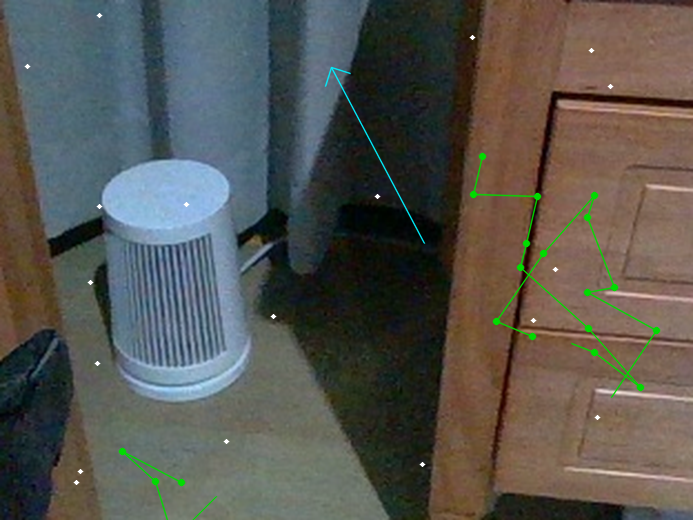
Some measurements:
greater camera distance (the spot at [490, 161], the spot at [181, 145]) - The spot at [181, 145].
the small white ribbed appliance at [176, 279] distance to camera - 768 mm.
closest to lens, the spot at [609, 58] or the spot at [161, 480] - The spot at [609, 58].
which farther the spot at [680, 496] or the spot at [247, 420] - The spot at [247, 420].
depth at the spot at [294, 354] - 855 mm.
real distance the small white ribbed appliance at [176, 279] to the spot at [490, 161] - 398 mm.
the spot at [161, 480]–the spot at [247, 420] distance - 92 mm.
